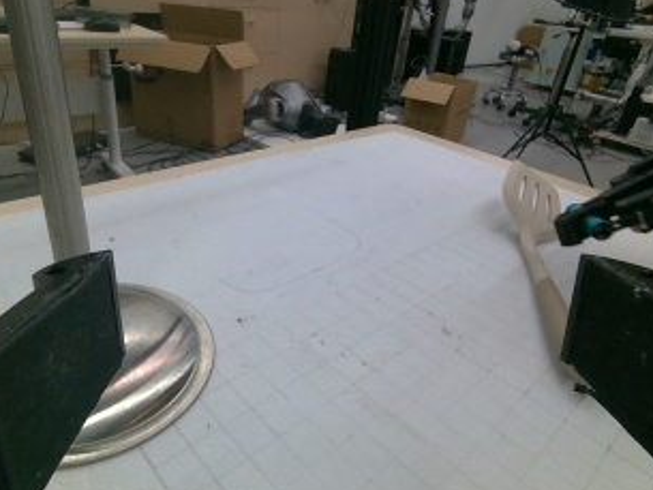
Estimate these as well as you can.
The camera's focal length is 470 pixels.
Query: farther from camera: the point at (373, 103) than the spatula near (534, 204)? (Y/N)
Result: Y
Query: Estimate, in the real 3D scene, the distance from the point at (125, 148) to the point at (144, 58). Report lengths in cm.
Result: 44.7 centimeters
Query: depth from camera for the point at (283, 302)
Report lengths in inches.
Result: 13.6 inches
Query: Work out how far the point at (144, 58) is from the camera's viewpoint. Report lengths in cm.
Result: 210.6 centimeters
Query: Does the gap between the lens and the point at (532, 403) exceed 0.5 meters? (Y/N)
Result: N
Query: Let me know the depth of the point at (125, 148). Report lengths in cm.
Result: 226.7 centimeters
